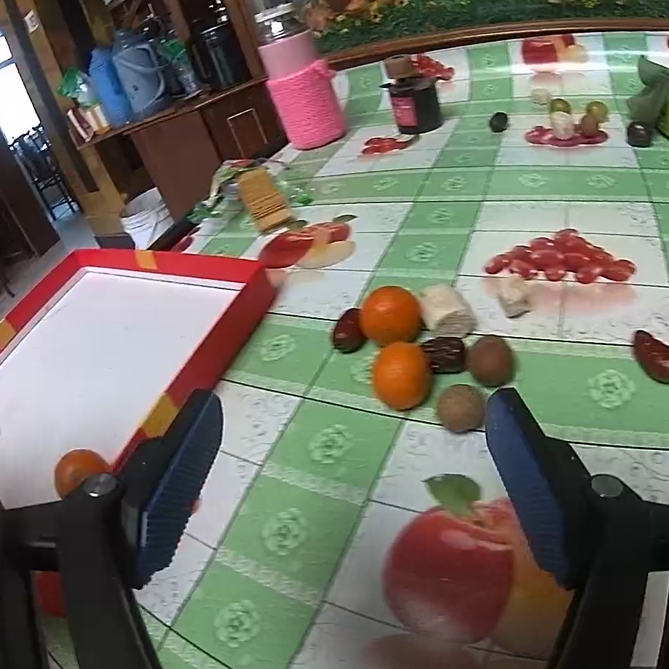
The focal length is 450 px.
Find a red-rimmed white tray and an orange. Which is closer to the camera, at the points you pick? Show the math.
Red-rimmed white tray: at (100, 354), depth ~ 30.0 cm
Orange: at (391, 311), depth ~ 23.1 cm
Depths: 23.1 < 30.0
Answer: orange
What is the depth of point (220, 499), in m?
0.192
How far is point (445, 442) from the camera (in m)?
0.187
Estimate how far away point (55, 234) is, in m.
3.190
